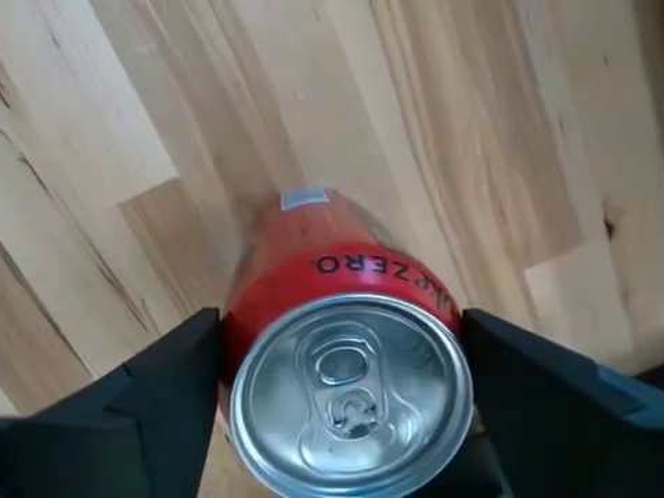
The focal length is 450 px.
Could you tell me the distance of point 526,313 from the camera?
23.6cm

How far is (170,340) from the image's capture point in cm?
8.3

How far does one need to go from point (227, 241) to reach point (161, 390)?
5.80 inches

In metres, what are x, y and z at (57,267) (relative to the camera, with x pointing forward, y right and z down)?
(0.203, -0.129, 0.009)

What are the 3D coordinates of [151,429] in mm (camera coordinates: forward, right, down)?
(63, -26, 26)

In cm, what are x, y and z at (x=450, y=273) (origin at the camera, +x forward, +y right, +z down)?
(22.5, 5.8, 1.2)

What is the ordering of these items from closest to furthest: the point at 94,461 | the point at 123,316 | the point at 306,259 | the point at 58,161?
1. the point at 94,461
2. the point at 306,259
3. the point at 58,161
4. the point at 123,316

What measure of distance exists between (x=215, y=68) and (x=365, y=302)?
143 millimetres

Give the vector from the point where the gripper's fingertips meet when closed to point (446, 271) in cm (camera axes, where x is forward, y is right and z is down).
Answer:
(11.5, 5.1, -0.8)

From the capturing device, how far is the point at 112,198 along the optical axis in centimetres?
19.8

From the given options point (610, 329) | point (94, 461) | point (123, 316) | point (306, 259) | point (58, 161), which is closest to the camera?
point (94, 461)

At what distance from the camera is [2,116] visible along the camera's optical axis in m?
0.184

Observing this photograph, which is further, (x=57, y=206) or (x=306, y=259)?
(x=57, y=206)

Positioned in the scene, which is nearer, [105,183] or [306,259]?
[306,259]

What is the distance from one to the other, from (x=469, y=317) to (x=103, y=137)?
171mm

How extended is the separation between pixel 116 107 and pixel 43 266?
8.3cm

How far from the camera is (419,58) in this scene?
0.197 meters

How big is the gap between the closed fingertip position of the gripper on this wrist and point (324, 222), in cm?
3.6

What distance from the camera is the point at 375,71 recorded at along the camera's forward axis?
19.6cm

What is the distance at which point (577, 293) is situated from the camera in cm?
23.6

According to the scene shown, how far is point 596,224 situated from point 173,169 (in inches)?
8.05

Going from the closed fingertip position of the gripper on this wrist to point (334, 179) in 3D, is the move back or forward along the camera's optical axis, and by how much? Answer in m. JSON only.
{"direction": "forward", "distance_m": 0.097}

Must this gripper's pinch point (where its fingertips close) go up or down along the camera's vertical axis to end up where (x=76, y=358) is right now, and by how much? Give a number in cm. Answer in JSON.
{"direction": "down", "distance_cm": 3.6}

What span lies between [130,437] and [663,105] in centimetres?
25.5

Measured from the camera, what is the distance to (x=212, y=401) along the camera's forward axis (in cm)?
9.0

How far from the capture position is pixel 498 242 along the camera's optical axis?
0.224 m

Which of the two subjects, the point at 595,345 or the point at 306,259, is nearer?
the point at 306,259
